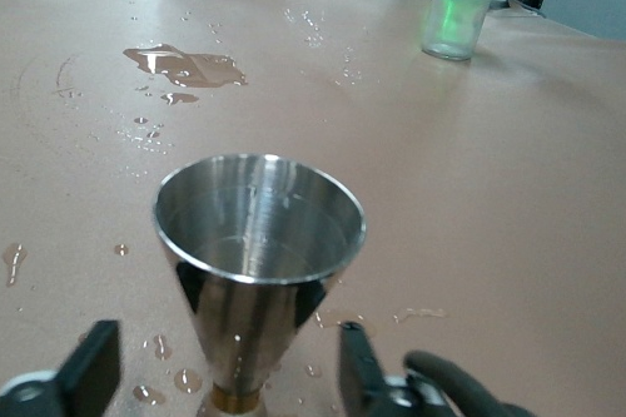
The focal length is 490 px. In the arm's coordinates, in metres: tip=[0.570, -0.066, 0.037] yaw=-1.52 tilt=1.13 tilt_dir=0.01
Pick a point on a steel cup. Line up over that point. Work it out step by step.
Steel cup: pixel (258, 268)
Going straight down, the gripper lands at: (228, 356)
Error right in the picture ≈ 0.006 m
Error up in the picture ≈ -0.010 m (as if seen from straight overhead; perspective puts the point's pixel above the landing spot)
Picture right, in the arm's axes = (cos(yaw), sin(yaw)) = (cos(-1.52), sin(-1.52)) = (0.051, -0.999)
Picture up, in the arm's axes = (-sin(yaw), cos(yaw)) = (0.999, 0.051)
Move = error right × picture right + error up × picture up = 0.006 × (0.051, -0.999) + (-0.010) × (0.999, 0.051) = (-0.010, -0.007) m
New position = tip + move = (0.570, -0.066) + (-0.010, -0.007) = (0.560, -0.073) m
Length of the move = √((-0.010)² + (-0.007)²) = 0.012 m
Lined up before moving (within 0.02 m)? 0.012 < 0.02, so yes
